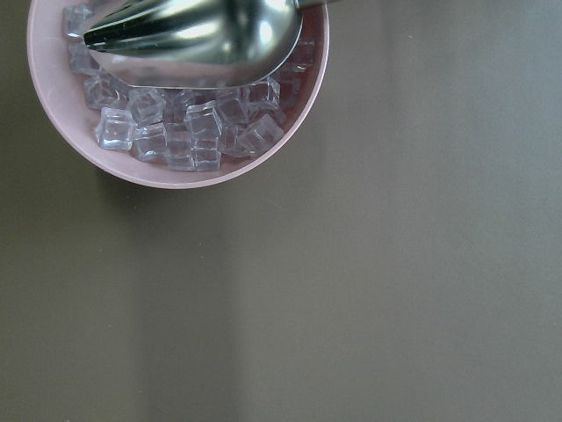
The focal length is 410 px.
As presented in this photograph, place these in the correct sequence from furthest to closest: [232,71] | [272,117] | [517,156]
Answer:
[517,156] > [272,117] > [232,71]

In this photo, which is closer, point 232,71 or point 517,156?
point 232,71

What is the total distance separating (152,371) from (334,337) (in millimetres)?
166

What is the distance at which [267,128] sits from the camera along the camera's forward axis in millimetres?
295

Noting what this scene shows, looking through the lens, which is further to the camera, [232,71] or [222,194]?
[222,194]

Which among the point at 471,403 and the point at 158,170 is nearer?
the point at 158,170

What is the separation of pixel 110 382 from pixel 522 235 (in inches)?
15.36

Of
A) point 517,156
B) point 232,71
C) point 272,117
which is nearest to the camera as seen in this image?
point 232,71

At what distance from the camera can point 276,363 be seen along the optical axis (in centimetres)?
36.3

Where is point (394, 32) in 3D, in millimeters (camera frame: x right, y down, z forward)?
(99, -156, 357)

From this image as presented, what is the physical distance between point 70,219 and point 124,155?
0.107 meters

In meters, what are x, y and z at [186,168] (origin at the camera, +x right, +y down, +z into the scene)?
(-0.074, -0.032, 0.315)

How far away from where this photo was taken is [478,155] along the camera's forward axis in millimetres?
357

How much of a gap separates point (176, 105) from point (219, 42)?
68 mm

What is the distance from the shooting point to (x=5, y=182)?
1.196ft

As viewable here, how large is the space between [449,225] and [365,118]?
0.120 metres

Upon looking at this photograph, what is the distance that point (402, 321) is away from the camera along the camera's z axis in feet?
1.183

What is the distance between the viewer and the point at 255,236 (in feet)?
1.187

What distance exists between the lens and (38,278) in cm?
36.5

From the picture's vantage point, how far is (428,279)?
36.0cm

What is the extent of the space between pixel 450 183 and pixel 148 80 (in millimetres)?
262

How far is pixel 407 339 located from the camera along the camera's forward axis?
0.361 meters

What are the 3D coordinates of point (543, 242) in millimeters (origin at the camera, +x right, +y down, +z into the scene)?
(230, 29, 358)
